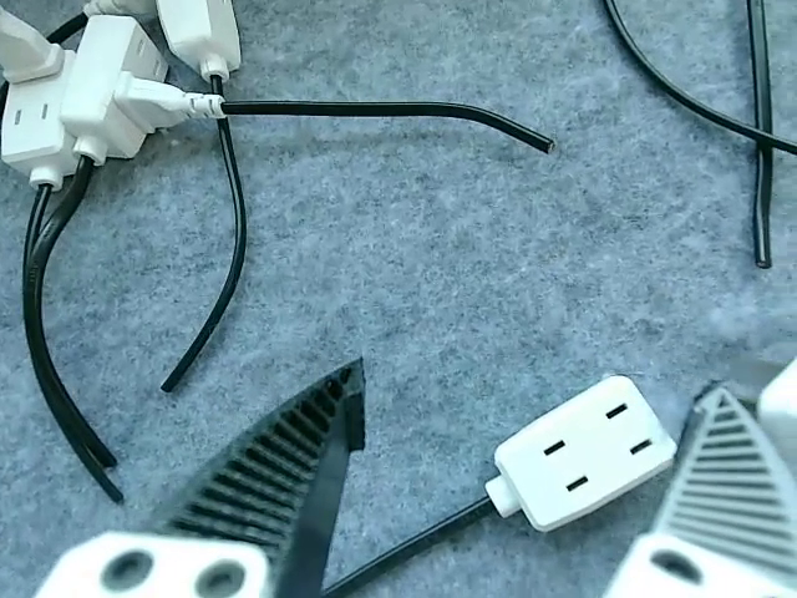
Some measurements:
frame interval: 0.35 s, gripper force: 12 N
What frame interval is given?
0.35 s

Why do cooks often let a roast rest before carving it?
Resting helps the meat hold on to its juices when it is cut.

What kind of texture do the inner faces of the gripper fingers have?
They are covered in rows of parallel ridges.

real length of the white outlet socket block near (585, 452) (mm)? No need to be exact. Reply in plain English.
The span of the white outlet socket block near (585, 452) along its longest direction is 56 millimetres.

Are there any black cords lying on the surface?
Yes, there are several.

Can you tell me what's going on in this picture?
A gripper's two fingers reach over a mottled grey-blue surface where white outlet blocks and plugs with short black cords are scattered about.

